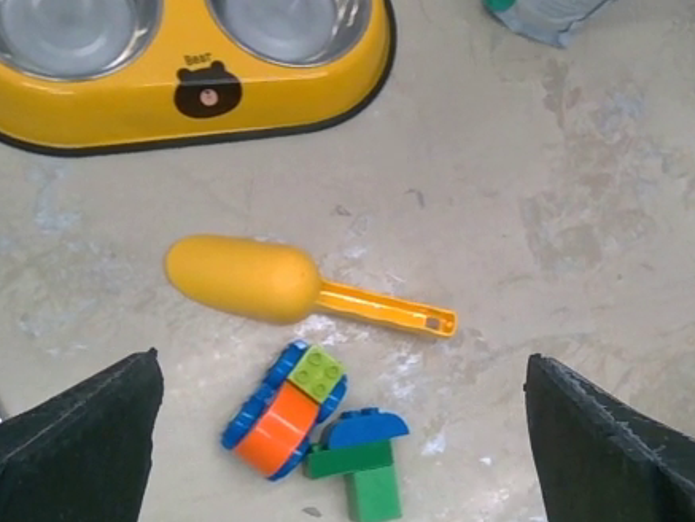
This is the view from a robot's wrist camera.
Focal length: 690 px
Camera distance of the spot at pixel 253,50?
Around 0.536 m
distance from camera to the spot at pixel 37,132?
Around 0.512 m
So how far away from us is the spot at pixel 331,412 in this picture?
Around 0.539 m
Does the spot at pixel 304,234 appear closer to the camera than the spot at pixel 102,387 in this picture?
No
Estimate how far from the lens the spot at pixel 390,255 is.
Around 0.581 m
